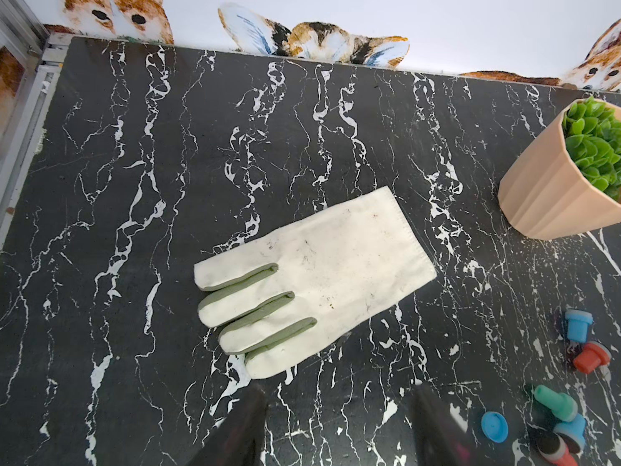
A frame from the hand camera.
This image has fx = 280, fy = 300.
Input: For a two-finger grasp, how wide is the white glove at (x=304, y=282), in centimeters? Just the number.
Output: 13.4
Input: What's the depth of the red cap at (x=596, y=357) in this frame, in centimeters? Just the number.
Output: 32.8
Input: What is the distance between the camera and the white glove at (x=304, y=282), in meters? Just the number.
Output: 0.310
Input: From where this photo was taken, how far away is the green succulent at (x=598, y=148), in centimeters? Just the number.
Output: 29.3
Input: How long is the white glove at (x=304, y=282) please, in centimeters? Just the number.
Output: 23.2
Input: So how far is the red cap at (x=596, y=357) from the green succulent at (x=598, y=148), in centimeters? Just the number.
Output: 22.3
